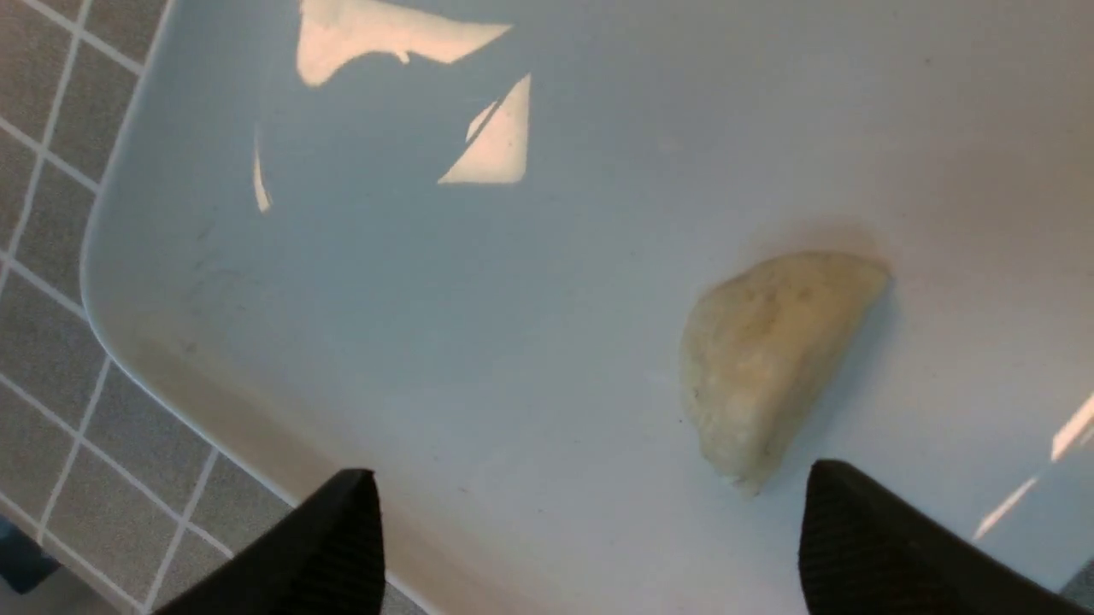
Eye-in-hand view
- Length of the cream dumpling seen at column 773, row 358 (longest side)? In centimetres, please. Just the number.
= 5.2
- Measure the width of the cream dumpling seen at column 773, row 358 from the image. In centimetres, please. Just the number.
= 3.5
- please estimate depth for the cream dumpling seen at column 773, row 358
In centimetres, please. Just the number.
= 17.0
